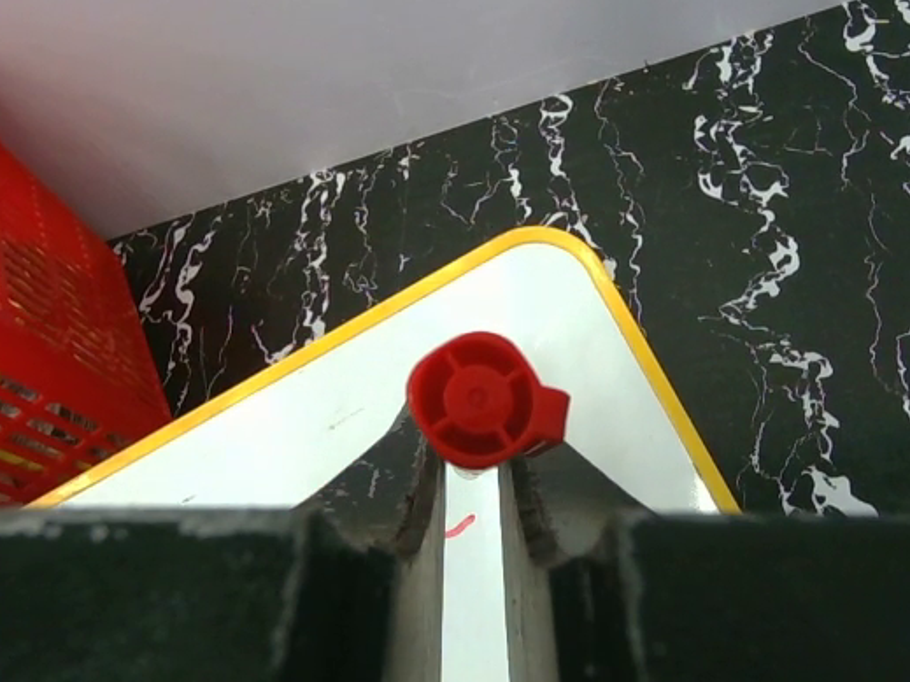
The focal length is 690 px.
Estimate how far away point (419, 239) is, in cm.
52.7
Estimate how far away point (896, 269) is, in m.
0.375
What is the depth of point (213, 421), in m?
0.253
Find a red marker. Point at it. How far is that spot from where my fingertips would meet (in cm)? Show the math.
Where the fingertips would meet: pixel (477, 402), depth ≈ 14.9 cm
Red marker: pixel (479, 398), depth ≈ 8.9 cm
Forward = object depth − fingertip depth = 8.9 − 14.9 = -6.0 cm
Right of the fingertips ≈ 0.1 cm
Down from the fingertips ≈ -0.8 cm
Distance = √(forward² + right² + down²) = √((-6.0)² + 0.1² + (-0.8)²) = 6.1 cm
